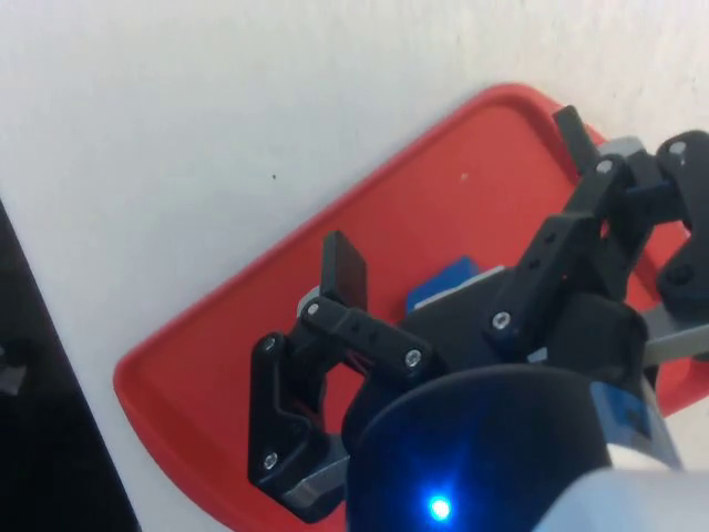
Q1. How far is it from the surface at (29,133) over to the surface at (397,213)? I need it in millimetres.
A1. About 227 millimetres, straight-line.

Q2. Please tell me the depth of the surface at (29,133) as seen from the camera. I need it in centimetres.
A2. It's 41.0 centimetres away.

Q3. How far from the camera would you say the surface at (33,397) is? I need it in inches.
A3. Close to 54.0 inches.

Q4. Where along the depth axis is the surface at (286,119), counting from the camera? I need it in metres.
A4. About 0.392 metres.

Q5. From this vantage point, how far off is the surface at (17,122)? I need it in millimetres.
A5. Approximately 407 millimetres.

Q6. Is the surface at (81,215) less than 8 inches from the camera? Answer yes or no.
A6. No

